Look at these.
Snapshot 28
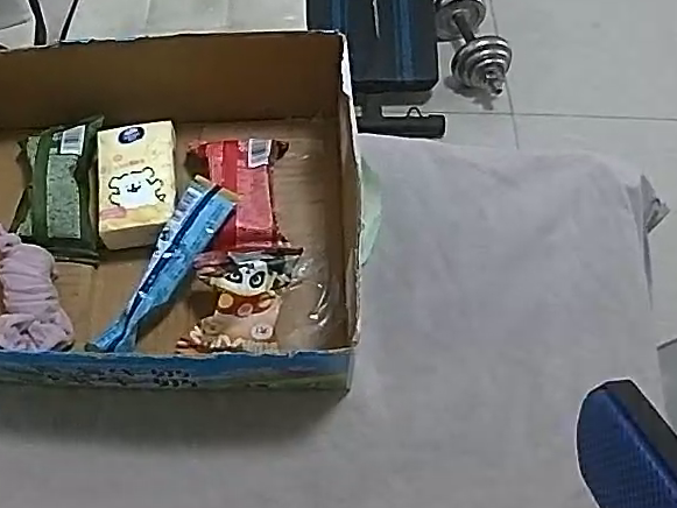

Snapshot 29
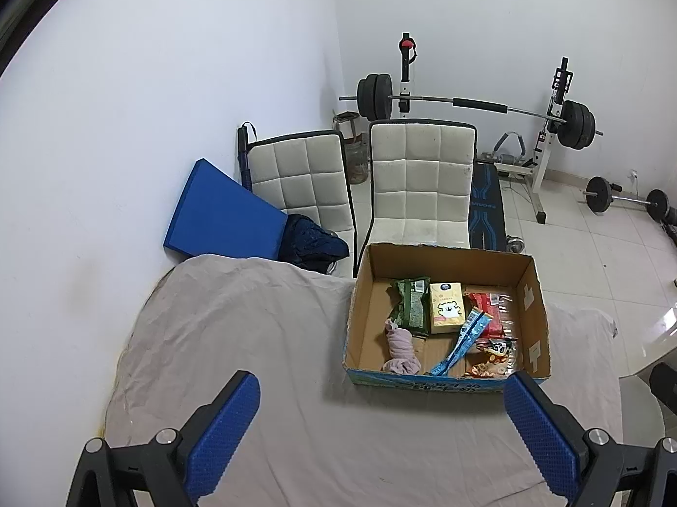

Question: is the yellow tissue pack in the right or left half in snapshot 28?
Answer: left

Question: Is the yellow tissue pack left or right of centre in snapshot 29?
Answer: right

